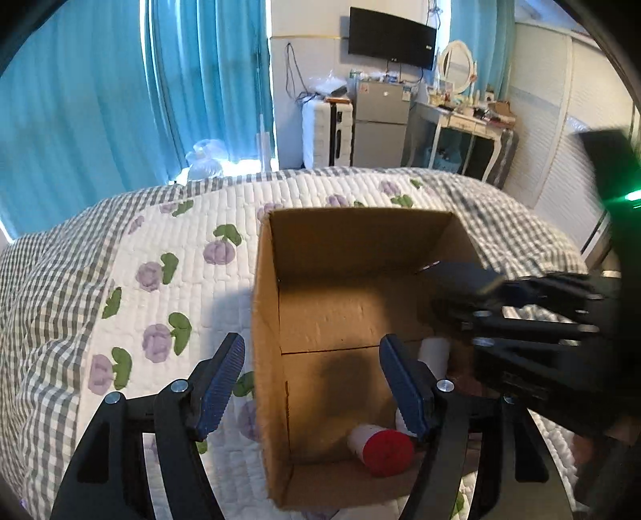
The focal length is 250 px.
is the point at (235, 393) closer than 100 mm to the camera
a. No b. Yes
a
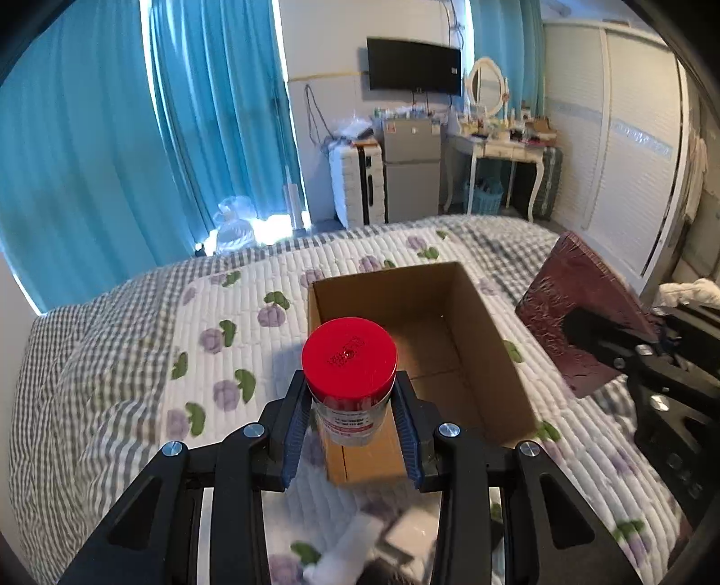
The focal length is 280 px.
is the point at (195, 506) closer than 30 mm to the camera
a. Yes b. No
b
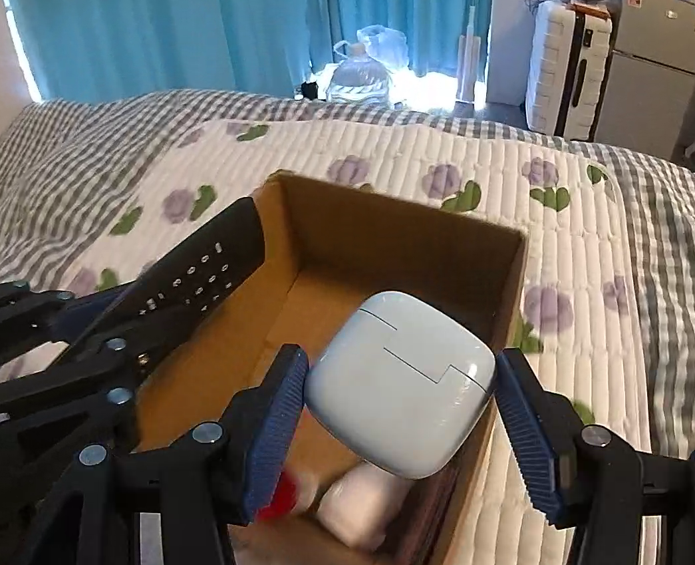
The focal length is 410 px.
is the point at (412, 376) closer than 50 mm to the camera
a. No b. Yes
a
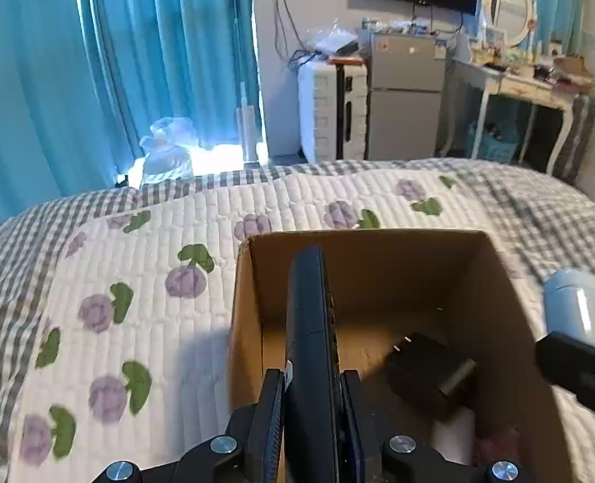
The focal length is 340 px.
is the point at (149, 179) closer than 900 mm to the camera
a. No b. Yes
a
